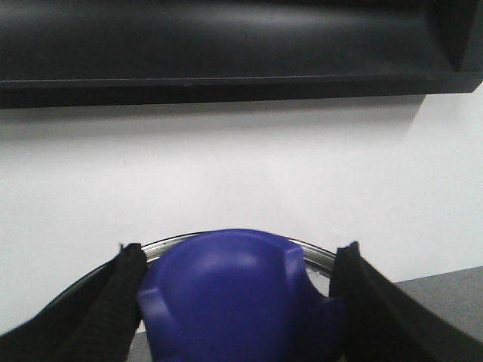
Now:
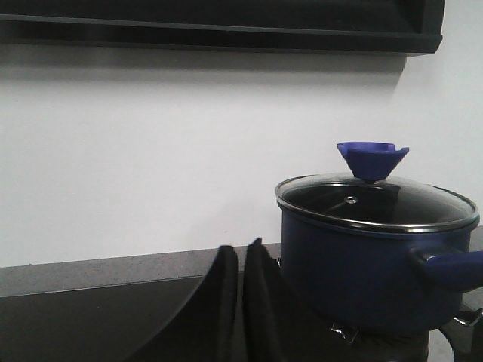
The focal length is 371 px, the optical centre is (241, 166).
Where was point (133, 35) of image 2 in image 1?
[41, 98]
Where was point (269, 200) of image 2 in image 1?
hidden
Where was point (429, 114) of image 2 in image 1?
[449, 152]
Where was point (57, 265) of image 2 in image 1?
out of view
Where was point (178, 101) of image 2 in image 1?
[125, 160]
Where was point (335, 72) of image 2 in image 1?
[339, 109]
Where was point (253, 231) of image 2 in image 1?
hidden
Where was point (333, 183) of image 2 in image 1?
out of view
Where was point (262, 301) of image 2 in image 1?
on the gripper
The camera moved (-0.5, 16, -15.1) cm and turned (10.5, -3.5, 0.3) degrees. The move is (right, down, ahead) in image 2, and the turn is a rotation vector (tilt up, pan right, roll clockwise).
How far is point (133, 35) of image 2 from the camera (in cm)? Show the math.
Same point in image 1: (41, 98)
Lens distortion: small
With the camera's turn undone = (41, 98) rotated by (-10.5, 3.5, -0.3) degrees = (72, 169)
Parallax in y = 169 − 35 = 134 px
Pixels from centre = 169 − 166 = 3 px
Depth = (focal length × move down − pixels from centre × move ahead) ÷ parallax = (371 × 16 − 3 × (-15.1)) ÷ 134 = (5936 − (-45.3)) ÷ 134 = 5981.3 ÷ 134 = 44.6 cm
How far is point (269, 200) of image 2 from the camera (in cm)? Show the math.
Same point in image 1: hidden, so can't triangulate
Estimated depth ≈ 60.0 cm
